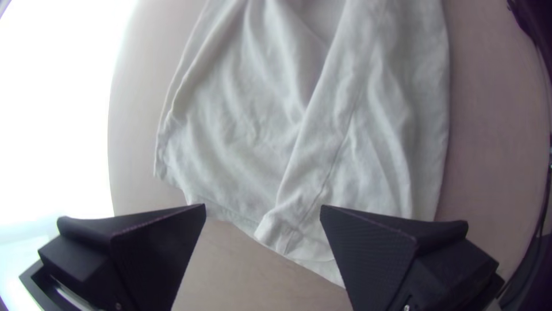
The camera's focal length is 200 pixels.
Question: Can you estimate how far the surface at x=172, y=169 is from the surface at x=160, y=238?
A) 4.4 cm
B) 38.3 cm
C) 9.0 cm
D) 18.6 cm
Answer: D)

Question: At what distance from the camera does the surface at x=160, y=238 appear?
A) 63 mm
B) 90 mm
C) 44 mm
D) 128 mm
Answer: A)

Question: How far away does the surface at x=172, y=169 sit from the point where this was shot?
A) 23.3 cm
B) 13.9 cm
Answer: A)

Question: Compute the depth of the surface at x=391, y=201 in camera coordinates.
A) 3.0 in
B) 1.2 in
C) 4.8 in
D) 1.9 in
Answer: C)

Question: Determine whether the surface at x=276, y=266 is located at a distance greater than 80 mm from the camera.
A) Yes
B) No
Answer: A)

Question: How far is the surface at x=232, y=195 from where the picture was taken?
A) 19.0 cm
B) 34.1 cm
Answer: A)

